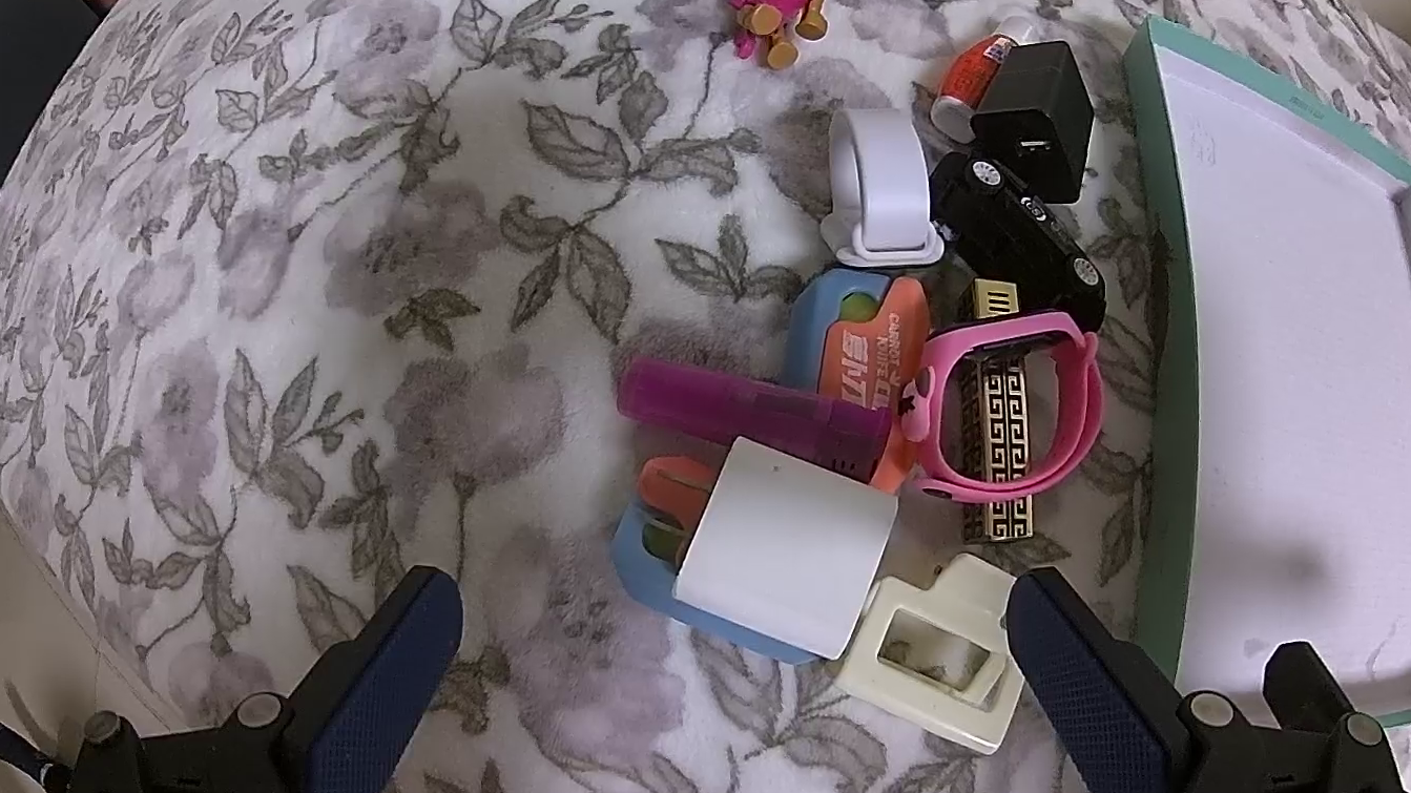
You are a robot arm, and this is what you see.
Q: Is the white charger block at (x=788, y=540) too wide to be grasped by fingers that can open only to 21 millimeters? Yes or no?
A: Yes
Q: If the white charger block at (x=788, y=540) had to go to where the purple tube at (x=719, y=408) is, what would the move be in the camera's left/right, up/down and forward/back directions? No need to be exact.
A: 16 millimeters left, 28 millimeters up, 37 millimeters forward
